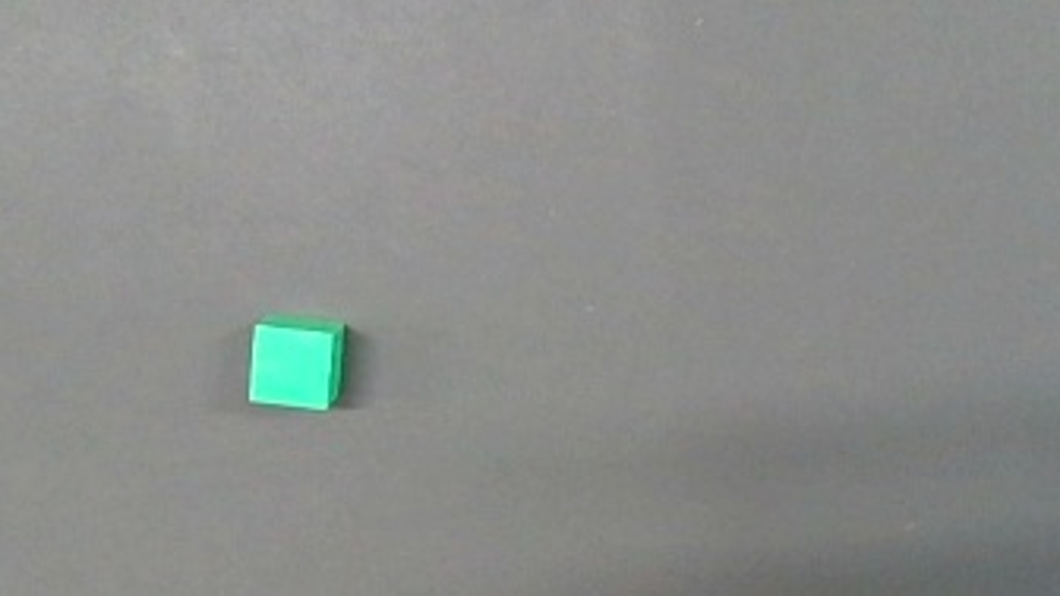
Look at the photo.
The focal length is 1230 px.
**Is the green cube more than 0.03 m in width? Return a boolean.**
true

